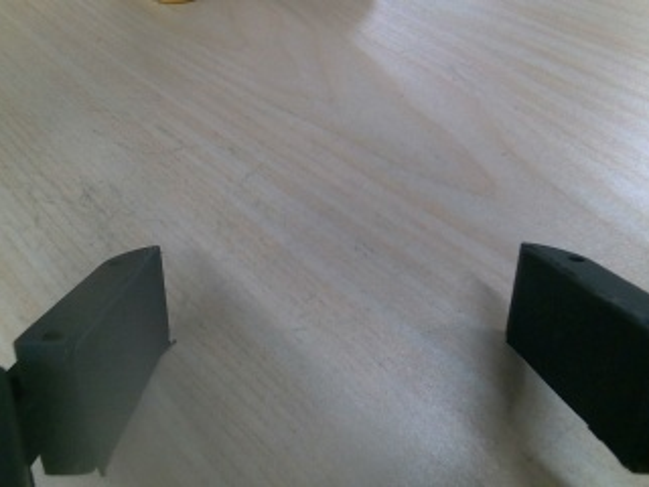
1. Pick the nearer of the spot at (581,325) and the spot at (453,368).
the spot at (581,325)
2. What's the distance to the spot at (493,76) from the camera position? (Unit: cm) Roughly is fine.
approximately 15cm
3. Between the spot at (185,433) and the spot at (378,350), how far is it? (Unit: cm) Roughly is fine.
approximately 5cm
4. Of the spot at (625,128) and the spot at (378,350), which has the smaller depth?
the spot at (378,350)
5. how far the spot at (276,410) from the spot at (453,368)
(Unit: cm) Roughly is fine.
approximately 4cm
